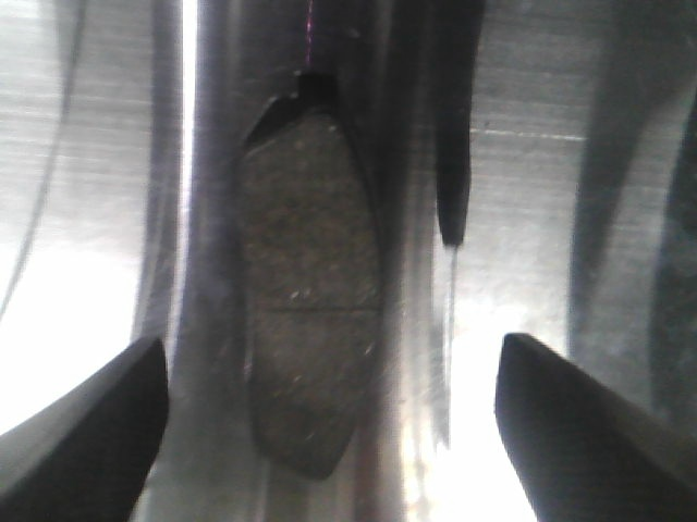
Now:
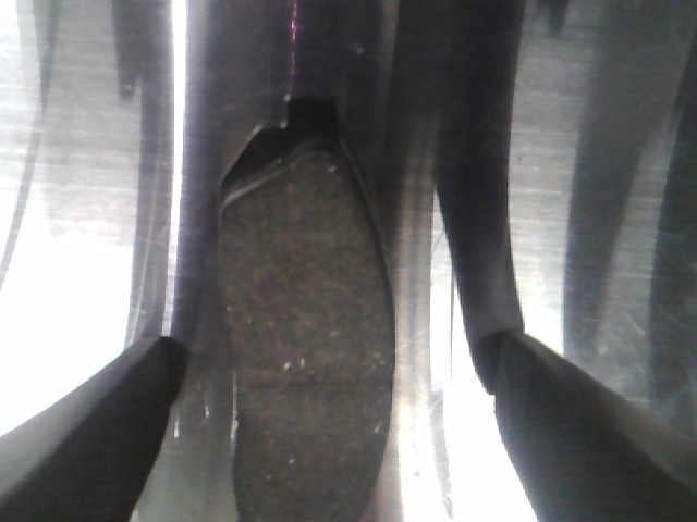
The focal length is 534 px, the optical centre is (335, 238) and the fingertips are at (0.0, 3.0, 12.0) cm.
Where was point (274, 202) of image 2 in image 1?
[286, 156]
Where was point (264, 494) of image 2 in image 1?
[272, 409]
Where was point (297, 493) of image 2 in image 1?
[301, 408]
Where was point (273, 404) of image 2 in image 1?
[283, 328]
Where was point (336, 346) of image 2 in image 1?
[335, 278]
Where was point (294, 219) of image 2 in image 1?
[302, 170]
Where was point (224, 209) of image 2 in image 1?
[246, 162]
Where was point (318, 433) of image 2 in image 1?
[319, 353]
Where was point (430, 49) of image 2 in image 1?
[413, 33]
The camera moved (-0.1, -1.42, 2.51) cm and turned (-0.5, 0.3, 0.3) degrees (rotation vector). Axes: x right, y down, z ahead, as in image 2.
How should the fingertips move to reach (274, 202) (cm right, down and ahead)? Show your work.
Match in image 1: (286, 156)
Lens distortion: small
Without the rotation = (286, 156) rotated by (0.5, -0.3, -0.3) degrees = (283, 151)
Disparity in y = 151 − 202 = -51 px
Pixels from centre = 151 − 238 = -87 px
Depth = (focal length × move down − pixels from centre × move ahead) / disparity = (534 × (-1.42) − (-87) × 2.51) / (-51) = (-758.28 − (-218.37)) / (-51) = -539.91 / (-51) = 10.6 cm
Right of the camera = (x − centre x) × depth / focal length = (274 − 335) × 10.6 / 534 = -1.2 cm
Down from the camera = (y − centre y) × depth / focal length = (202 − 238) × 10.6 / 534 = -0.7 cm
From the fingertips = (right, down, depth) − fingertips = (-1.2, -0.7, 10.6) − (0.0, 3.0, 12.0) = (-1.2, -3.7, -1.4) cm
Would closing now pinch that exact spot? no
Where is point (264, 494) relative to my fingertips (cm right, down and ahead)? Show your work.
Match in image 1: (272, 409)
Lens distortion: small
Without the rotation = (272, 409) rotated by (0.5, -0.3, -0.3) degrees = (270, 404)
Disparity in y = 404 − 494 = -90 px
Pixels from centre = 404 − 238 = 166 px
Depth = (focal length × move down − pixels from centre × move ahead) / disparity = (534 × (-1.42) − 166 × 2.51) / (-90) = (-758.28 − 416.66) / (-90) = -1174.94 / (-90) = 13.1 cm
Right of the camera = (x − centre x) × depth / focal length = (264 − 335) × 13.1 / 534 = -1.7 cm
Down from the camera = (y − centre y) × depth / focal length = (494 − 238) × 13.1 / 534 = 6.3 cm
From the fingertips = (right, down, depth) − fingertips = (-1.7, 6.3, 13.1) − (0.0, 3.0, 12.0) = (-1.7, 3.3, 1.1) cm
Would closing now pinch that exact spot? no
